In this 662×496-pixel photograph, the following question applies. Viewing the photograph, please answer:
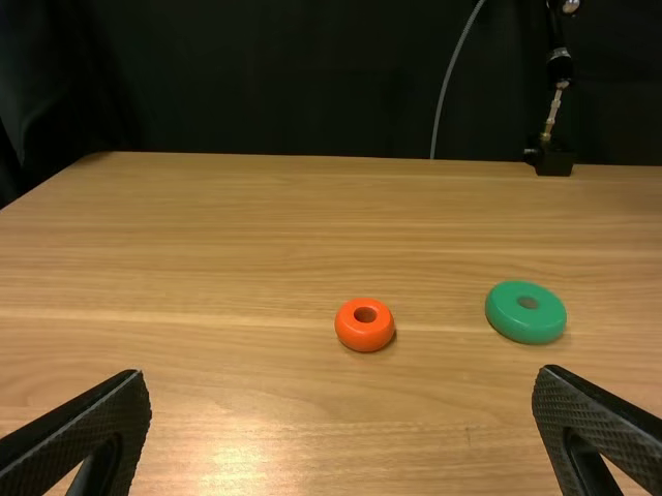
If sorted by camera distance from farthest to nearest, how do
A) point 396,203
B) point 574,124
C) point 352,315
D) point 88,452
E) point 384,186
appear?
1. point 574,124
2. point 384,186
3. point 396,203
4. point 352,315
5. point 88,452

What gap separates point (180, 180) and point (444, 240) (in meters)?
0.35

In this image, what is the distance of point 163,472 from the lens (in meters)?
0.22

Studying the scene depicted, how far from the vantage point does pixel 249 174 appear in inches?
21.75

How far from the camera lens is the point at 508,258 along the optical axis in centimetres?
39.1

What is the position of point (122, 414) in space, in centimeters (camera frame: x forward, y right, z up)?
(7.1, -3.7, -3.0)

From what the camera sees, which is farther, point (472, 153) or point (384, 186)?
point (472, 153)

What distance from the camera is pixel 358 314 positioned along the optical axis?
300mm

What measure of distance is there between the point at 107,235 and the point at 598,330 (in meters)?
0.46

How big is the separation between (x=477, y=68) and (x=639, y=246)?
35.6 cm

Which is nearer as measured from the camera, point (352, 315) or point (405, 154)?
point (352, 315)

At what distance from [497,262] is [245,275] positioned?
9.26 inches

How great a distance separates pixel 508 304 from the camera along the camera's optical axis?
307mm

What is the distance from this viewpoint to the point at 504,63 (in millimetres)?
612

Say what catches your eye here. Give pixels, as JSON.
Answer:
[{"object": "orange ring", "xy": [364, 335]}]

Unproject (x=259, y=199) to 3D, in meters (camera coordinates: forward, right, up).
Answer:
(0.490, -0.091, 0.056)

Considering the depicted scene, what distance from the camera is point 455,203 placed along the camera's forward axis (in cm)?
48.7

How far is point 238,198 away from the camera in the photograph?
1.613ft
